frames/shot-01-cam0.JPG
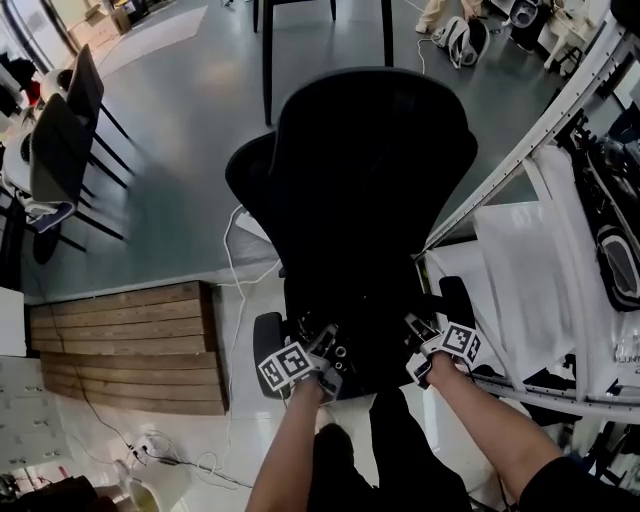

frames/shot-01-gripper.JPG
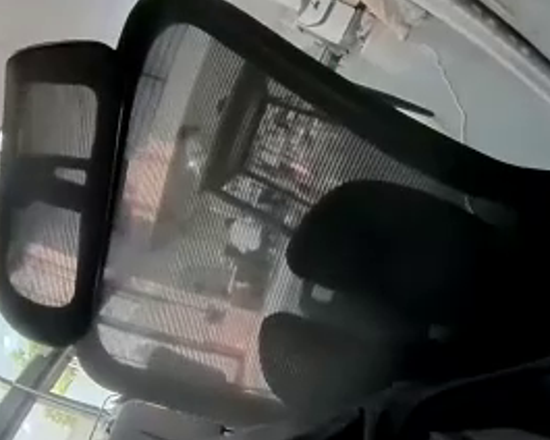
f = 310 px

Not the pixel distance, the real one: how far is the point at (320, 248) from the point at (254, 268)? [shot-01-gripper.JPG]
3.4 inches or so.

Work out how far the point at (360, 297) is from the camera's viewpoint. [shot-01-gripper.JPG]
I'd say 13.8 inches.

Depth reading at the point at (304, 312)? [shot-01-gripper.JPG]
The depth is 14.7 inches.

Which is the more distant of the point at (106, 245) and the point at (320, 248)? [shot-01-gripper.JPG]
The point at (106, 245), by depth.

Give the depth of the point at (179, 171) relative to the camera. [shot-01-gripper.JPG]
15.4 inches from the camera.

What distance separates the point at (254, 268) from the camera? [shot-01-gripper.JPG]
That's 15.1 inches.

